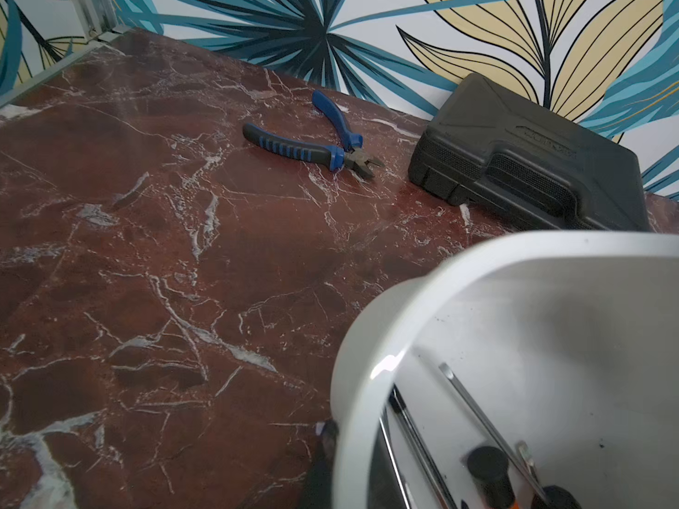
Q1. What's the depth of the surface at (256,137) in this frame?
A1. That's 33.0 cm.

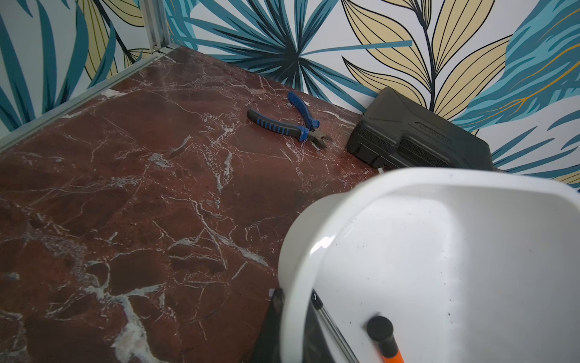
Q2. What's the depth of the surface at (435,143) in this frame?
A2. That's 33.8 cm.

